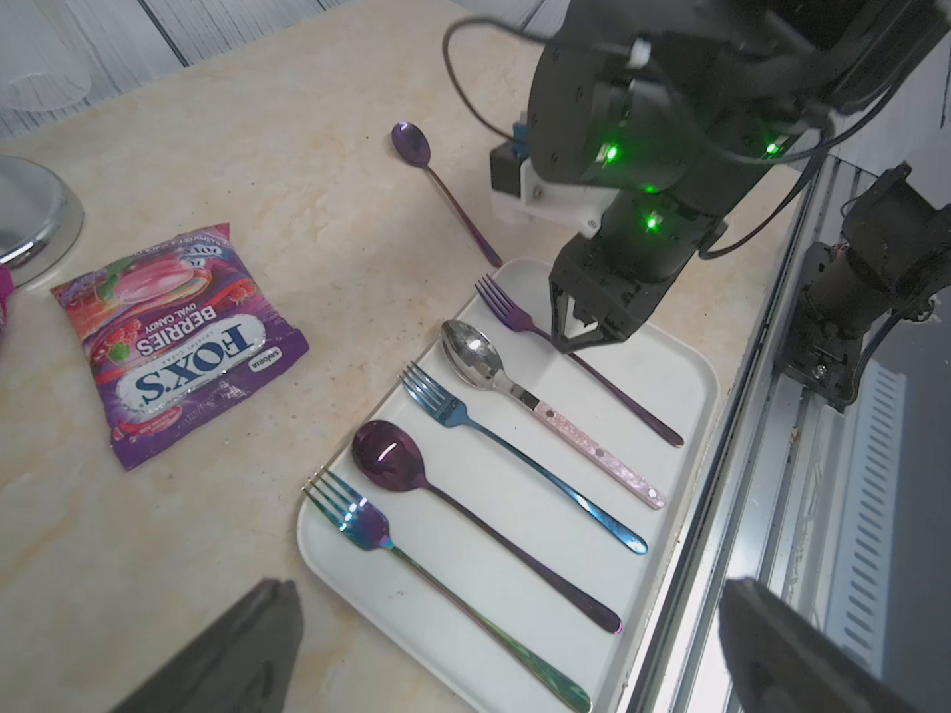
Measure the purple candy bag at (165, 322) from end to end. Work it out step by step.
Real size ≈ 13.5 cm
Opposite edges: (125, 257), (221, 413)
Size in the image = √((221 − 125)² + (413 − 257)²) = 183 px
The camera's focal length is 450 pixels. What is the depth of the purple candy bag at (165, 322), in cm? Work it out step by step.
Depth = focal length × real size / size in the image = 450 × 13.5 / 183 = 33.2 cm
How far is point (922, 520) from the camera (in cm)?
34.6
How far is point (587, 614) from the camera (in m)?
0.277
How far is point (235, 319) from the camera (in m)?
0.319
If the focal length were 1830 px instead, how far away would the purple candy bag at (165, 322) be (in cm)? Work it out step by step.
Depth = focal length × real size / size in the image = 1830 × 13.5 / 183 = 135.0 cm
